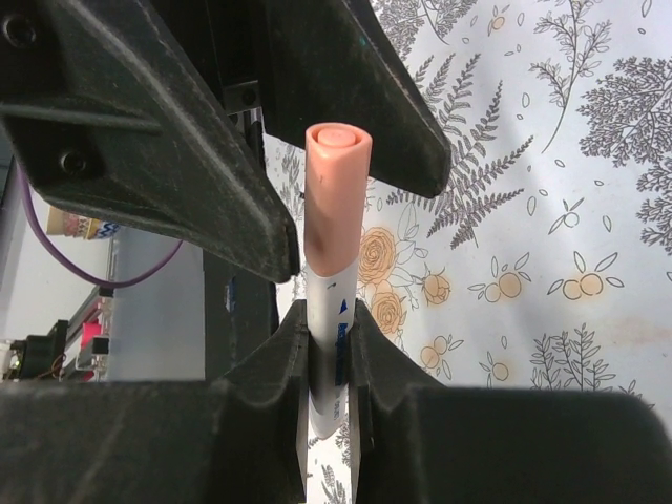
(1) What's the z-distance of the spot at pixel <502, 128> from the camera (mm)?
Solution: Roughly 226 millimeters
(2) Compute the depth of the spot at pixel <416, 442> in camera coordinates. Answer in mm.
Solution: Roughly 31 millimeters
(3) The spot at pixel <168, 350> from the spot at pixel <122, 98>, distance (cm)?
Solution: Roughly 49.5 centimeters
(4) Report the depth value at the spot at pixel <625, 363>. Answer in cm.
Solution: Roughly 16.4 centimeters
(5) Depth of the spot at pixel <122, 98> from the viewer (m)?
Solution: Roughly 0.082 meters
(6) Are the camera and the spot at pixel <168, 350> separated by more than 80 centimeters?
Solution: No
